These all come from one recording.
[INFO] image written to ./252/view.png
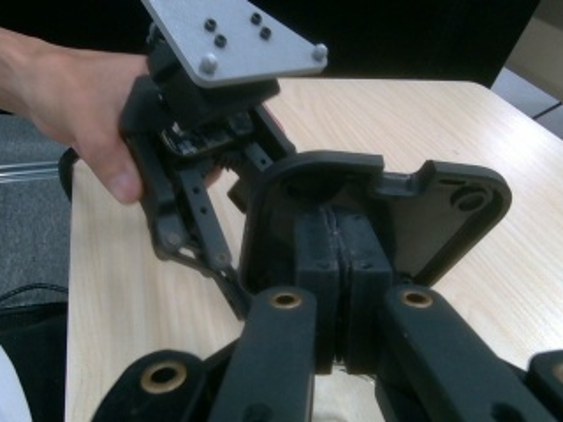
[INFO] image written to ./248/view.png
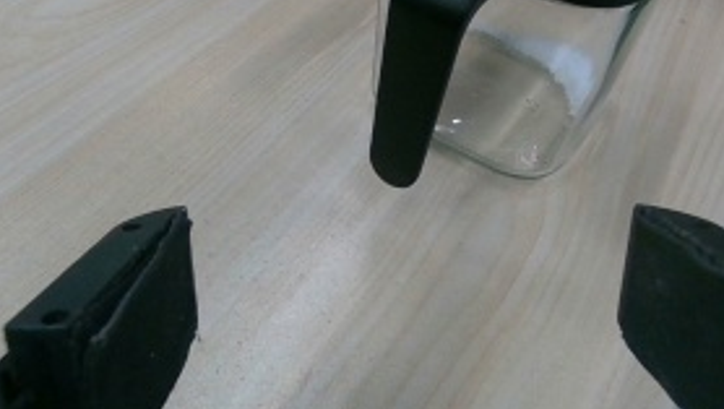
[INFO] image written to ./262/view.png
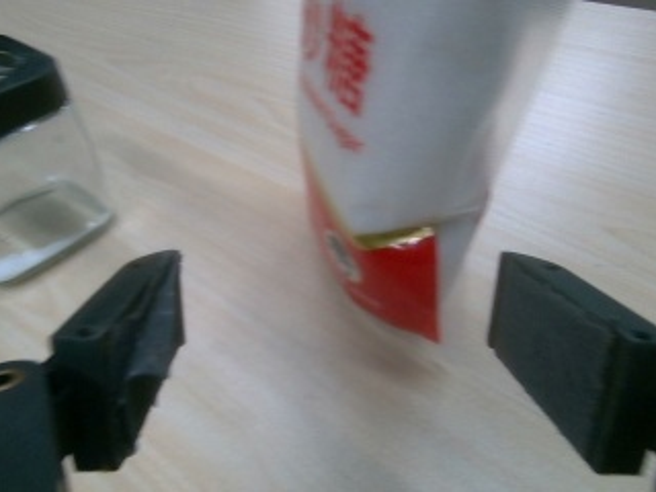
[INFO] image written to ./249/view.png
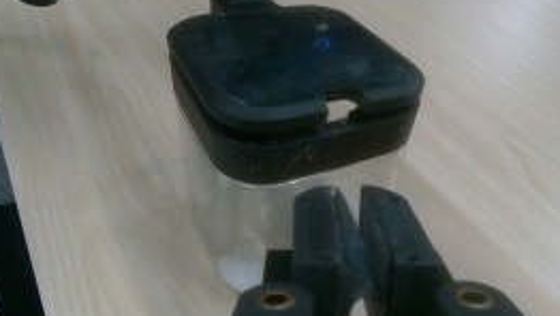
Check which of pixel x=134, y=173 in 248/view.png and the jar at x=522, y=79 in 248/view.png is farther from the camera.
My answer is pixel x=134, y=173 in 248/view.png.
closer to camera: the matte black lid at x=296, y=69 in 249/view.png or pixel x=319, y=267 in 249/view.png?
I'd say pixel x=319, y=267 in 249/view.png.
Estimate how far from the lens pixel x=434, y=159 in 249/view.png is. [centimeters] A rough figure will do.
Looks like 26 centimetres.
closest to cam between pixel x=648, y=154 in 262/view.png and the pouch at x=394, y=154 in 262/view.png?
The closer one is the pouch at x=394, y=154 in 262/view.png.
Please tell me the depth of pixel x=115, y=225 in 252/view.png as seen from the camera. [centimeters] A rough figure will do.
I'd say 28 centimetres.
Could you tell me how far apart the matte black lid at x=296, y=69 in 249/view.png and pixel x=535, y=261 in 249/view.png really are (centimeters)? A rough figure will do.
Roughly 15 centimetres.
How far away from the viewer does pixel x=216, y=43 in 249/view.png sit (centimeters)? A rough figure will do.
Roughly 16 centimetres.
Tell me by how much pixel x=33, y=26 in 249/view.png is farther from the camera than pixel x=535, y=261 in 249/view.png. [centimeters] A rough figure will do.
Pixel x=33, y=26 in 249/view.png sits 14 centimetres further back.
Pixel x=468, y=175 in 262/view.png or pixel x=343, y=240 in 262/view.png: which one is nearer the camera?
Pixel x=468, y=175 in 262/view.png, by the look of it.
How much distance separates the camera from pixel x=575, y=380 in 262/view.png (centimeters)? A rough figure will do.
About 8 centimetres from the camera.
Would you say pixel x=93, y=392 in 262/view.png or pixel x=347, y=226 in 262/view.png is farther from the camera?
That would be pixel x=347, y=226 in 262/view.png.
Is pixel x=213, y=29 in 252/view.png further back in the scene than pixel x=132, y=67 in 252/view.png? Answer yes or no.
No
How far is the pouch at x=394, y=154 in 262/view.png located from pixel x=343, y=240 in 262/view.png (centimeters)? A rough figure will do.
4 centimetres
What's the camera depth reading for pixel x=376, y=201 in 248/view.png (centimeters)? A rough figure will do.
It's 18 centimetres away.
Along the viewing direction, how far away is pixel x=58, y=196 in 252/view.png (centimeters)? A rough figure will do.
Somewhere near 121 centimetres.
